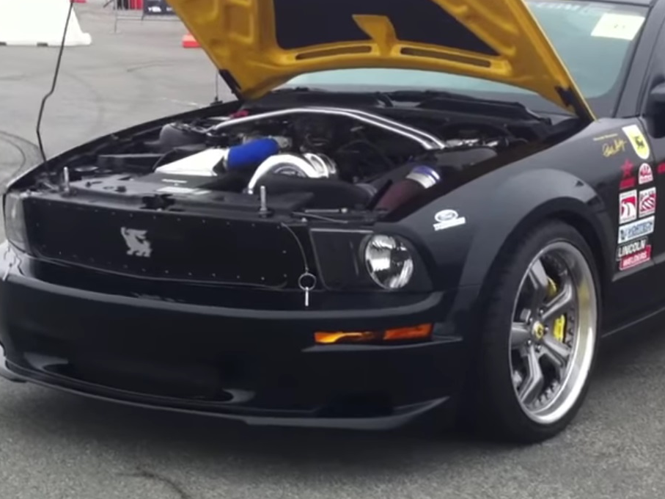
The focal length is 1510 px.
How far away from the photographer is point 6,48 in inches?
881

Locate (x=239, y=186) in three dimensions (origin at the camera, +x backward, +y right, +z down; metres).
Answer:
(-4.77, -0.29, -0.20)

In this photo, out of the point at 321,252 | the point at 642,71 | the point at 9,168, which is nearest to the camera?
the point at 321,252

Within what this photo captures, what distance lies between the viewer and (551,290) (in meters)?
4.79

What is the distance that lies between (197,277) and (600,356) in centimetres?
170

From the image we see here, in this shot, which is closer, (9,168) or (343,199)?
(343,199)

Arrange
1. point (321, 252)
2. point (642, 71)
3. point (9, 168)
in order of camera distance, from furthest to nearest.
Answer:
point (9, 168)
point (642, 71)
point (321, 252)

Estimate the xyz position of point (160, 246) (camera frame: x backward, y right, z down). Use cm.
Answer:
(-440, -49, -1)

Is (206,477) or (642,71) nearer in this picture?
(206,477)

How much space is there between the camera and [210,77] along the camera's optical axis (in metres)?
17.4

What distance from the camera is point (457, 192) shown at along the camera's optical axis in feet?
14.4

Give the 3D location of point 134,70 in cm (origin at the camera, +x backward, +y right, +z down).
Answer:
(-1814, -234, -212)

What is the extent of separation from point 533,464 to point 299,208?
1.02m

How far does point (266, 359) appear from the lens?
13.9 feet

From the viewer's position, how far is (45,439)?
187 inches

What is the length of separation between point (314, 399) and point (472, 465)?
538 mm

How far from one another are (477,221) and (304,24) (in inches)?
62.5

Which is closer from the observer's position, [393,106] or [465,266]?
[465,266]

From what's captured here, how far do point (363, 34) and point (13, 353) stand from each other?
1.74 m

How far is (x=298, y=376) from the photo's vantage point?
4.22m

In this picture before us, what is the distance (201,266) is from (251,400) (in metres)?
0.41

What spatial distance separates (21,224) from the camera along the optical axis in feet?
15.8

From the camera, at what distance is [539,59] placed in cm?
487
